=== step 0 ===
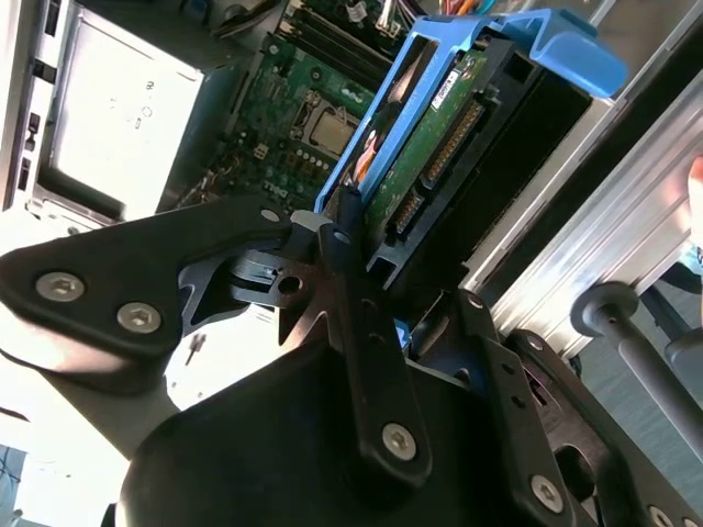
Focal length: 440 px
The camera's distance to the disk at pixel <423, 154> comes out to 12.2 cm.
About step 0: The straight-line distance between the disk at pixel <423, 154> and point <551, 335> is 52.3 cm.
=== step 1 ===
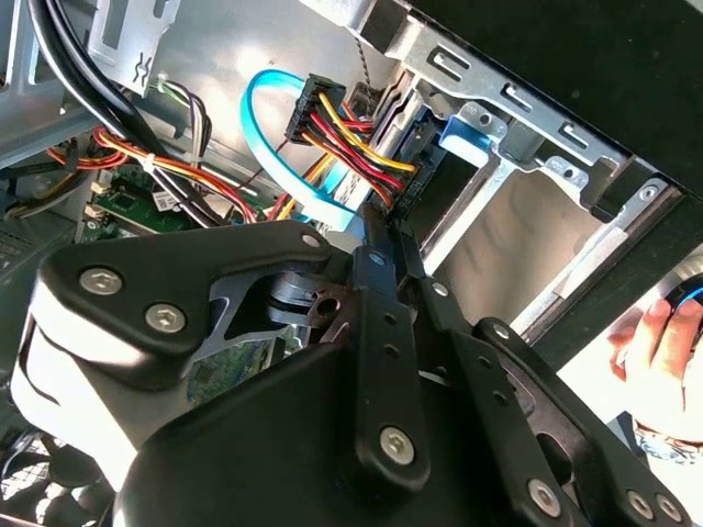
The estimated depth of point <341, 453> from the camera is 6.6 cm.
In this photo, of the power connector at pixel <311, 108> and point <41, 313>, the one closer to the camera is point <41, 313>.
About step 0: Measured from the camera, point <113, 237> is 8.1 cm away.
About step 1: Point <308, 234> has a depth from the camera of 11.7 cm.
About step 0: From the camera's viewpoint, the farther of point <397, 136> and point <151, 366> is point <397, 136>.
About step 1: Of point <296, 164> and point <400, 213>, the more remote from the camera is point <296, 164>.
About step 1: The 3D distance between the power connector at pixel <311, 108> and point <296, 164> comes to 16.8 cm.
